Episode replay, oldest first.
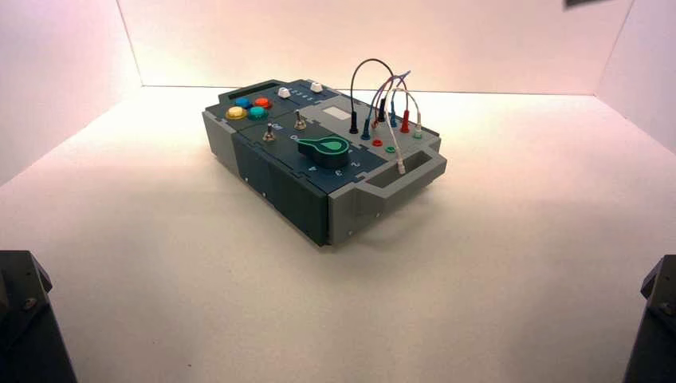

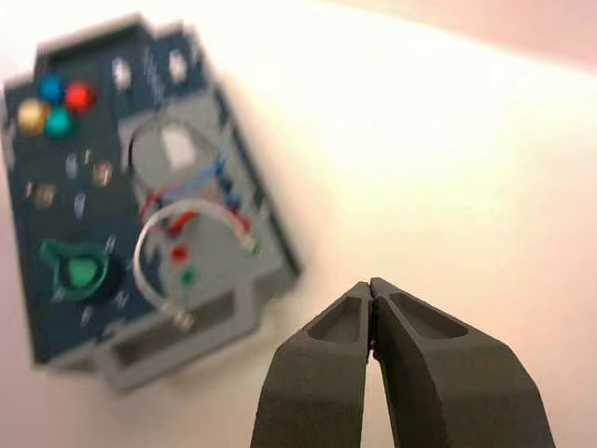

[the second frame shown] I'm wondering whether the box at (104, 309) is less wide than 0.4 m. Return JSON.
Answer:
{"result": true}
